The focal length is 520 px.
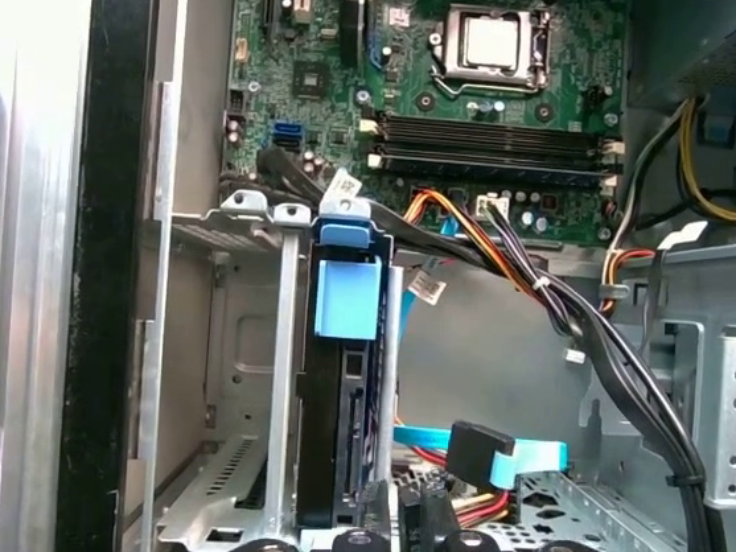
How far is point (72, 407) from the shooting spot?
6.14 inches

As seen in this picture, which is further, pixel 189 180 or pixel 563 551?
pixel 189 180

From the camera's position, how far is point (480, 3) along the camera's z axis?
1.080 feet

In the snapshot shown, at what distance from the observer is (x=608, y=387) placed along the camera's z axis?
22.3cm

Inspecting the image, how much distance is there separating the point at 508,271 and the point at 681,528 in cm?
15.0

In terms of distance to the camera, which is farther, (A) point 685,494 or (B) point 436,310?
(B) point 436,310

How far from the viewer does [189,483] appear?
23.3 cm

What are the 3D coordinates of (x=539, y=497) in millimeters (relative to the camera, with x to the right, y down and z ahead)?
(98, 126, 290)

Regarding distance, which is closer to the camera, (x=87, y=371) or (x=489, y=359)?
(x=87, y=371)

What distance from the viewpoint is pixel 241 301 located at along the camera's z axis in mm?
329

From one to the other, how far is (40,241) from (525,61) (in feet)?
1.055

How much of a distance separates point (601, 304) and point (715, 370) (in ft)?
0.413

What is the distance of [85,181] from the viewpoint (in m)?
0.159

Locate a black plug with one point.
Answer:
(412, 511)

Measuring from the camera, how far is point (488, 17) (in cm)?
32.6

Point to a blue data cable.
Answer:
(480, 453)

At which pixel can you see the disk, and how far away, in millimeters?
[341, 431], 182 millimeters

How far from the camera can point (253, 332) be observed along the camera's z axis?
0.329 meters

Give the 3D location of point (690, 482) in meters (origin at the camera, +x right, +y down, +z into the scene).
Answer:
(0.129, 0.083, 0.202)

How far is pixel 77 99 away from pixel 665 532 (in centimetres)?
41.5
